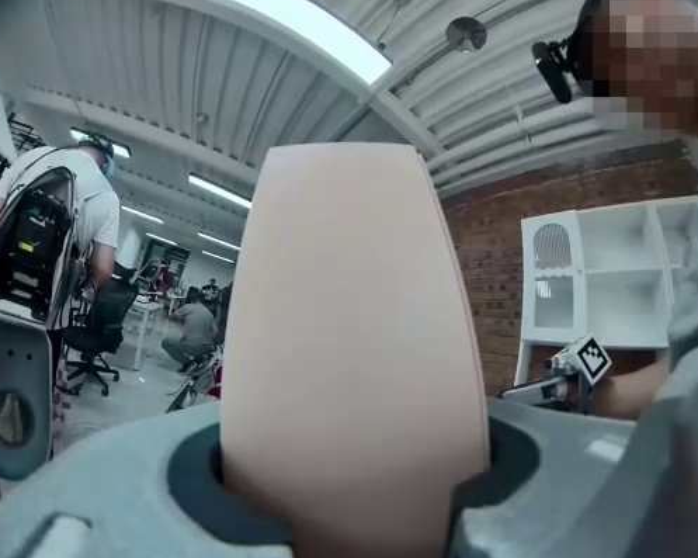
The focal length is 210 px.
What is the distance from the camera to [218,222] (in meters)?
4.730

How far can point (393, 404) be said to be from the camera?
0.160 feet

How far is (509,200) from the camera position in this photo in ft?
4.406

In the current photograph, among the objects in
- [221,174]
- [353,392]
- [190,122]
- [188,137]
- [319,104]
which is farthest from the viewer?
[221,174]

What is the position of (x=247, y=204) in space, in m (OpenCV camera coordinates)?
(-1.478, -1.094, 2.884)

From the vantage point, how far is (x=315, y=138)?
6.645ft

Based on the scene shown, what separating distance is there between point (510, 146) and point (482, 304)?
45.05 inches

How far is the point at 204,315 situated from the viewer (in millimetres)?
2844

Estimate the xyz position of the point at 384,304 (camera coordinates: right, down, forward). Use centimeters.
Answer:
(1.0, 0.7, 5.9)

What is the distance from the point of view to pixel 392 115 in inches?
54.16

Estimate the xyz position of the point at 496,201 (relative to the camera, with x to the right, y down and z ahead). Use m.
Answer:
(1.174, -0.637, 1.438)

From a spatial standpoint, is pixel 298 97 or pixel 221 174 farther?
pixel 221 174

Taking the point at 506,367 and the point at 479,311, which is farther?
the point at 479,311

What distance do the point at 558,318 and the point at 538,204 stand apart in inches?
36.57

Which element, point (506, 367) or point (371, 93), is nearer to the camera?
point (506, 367)

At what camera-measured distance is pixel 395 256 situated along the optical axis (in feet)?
0.217

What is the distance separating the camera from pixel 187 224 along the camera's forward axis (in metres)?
4.807

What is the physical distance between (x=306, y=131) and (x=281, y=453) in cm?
249.8

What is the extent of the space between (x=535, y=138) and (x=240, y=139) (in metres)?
2.885

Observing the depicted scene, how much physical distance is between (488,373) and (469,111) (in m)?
1.983

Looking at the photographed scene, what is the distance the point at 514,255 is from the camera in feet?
4.002

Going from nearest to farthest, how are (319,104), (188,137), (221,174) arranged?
(319,104), (188,137), (221,174)

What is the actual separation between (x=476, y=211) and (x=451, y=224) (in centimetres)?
25.0
